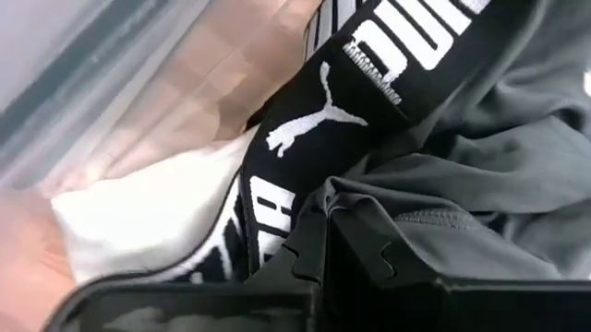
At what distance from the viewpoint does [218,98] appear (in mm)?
193

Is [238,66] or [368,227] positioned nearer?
[368,227]

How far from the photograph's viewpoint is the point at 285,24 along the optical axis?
0.189m

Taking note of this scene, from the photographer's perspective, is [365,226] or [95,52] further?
[95,52]

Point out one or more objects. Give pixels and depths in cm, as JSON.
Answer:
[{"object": "dark grey shorts", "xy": [462, 175], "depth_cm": 15.5}]

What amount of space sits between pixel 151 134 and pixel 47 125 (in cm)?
6.5

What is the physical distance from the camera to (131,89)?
188 millimetres

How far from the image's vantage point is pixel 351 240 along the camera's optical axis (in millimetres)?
77

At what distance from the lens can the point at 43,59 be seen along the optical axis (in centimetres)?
18.2

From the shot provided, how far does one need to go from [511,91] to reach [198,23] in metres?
0.192

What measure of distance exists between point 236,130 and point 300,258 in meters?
0.144

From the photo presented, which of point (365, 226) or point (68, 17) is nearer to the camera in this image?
point (365, 226)

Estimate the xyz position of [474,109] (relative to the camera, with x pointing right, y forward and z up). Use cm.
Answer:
(10.0, 17.4, 3.3)

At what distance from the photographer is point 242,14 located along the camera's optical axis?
0.186 m

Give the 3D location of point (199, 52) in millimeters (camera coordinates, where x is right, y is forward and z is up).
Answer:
(-65, 188, 72)

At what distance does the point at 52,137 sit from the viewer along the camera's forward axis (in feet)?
0.624

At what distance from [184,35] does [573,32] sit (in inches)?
9.11

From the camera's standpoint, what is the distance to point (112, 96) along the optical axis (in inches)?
7.41
